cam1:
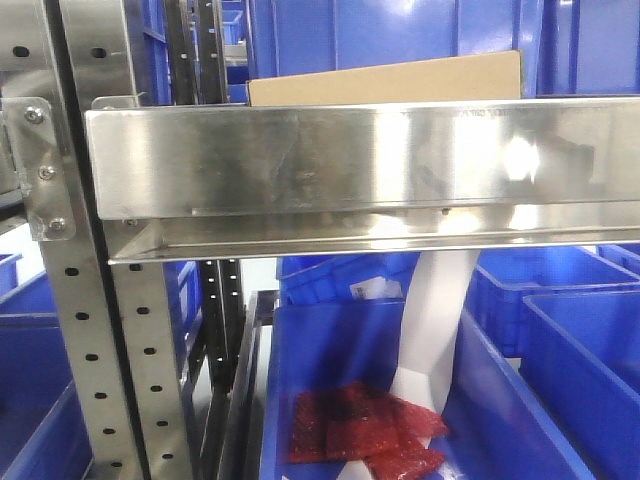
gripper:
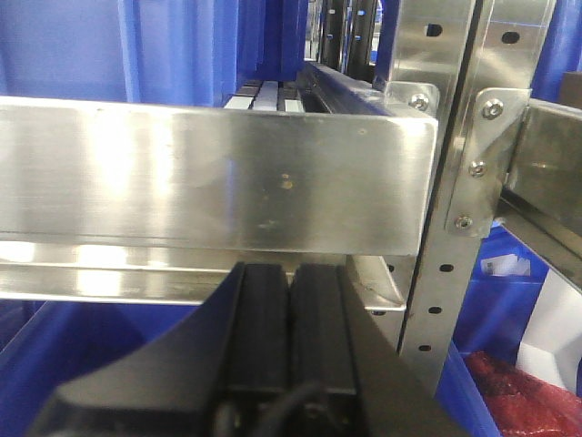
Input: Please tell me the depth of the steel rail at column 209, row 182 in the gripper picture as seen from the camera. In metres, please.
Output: ~0.185 m.
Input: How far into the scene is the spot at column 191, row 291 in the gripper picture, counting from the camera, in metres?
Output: ~0.211 m.
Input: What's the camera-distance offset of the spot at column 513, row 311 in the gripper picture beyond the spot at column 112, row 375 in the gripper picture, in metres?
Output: ~0.777 m.
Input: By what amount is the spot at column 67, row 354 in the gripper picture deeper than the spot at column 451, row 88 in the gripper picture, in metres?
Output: ~0.269 m.
